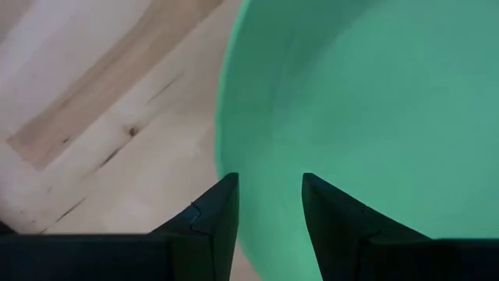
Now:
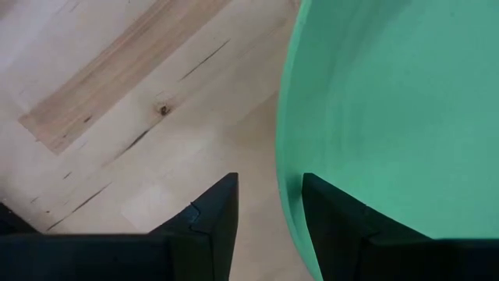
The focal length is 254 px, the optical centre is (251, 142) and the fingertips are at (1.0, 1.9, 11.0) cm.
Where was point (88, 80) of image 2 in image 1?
[65, 105]
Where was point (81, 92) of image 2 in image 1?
[59, 116]
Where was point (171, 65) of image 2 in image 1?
[137, 92]
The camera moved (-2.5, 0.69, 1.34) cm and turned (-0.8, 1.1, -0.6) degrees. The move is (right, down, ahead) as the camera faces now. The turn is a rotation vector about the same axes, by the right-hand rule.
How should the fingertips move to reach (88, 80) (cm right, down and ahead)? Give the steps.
Match in image 1: (65, 105)
Lens distortion: small
Without the rotation = (65, 105) rotated by (0.8, -1.1, 0.6) degrees = (57, 99)
Disparity in x = 57 - 88 = -31 px
Pixels from centre = 57 - 251 = -194 px
Depth = (focal length * move right - pixels from centre * move ahead) / disparity = (254 * (-2.5) - (-194) * 1.34) / (-31) = (-635 - (-259.96)) / (-31) = -375.04 / (-31) = 12.1 cm
Right of the camera = (x - centre x) * depth / focal length = (88 - 251) * 12.1 / 254 = -7.8 cm
Down from the camera = (y - centre y) * depth / focal length = (80 - 142) * 12.1 / 254 = -3.0 cm
From the fingertips = (right, down, depth) - fingertips = (-7.8, -3.0, 12.1) - (1.0, 1.9, 11.0) = (-8.8, -4.9, 1.1) cm
Would closing now pinch that exact spot? no
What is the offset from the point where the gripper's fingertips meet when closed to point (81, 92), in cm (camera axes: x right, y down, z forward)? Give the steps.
Match in image 1: (59, 116)
Lens distortion: small
Without the rotation = (59, 116) rotated by (0.8, -1.1, 0.6) degrees = (51, 110)
Disparity in x = 51 - 81 = -30 px
Pixels from centre = 51 - 251 = -200 px
Depth = (focal length * move right - pixels from centre * move ahead) / disparity = (254 * (-2.5) - (-200) * 1.34) / (-30) = (-635 - (-268)) / (-30) = -367 / (-30) = 12.2 cm
Right of the camera = (x - centre x) * depth / focal length = (81 - 251) * 12.2 / 254 = -8.2 cm
Down from the camera = (y - centre y) * depth / focal length = (92 - 142) * 12.2 / 254 = -2.4 cm
From the fingertips = (right, down, depth) - fingertips = (-8.2, -2.4, 12.2) - (1.0, 1.9, 11.0) = (-9.2, -4.3, 1.2) cm
Would closing now pinch that exact spot? no
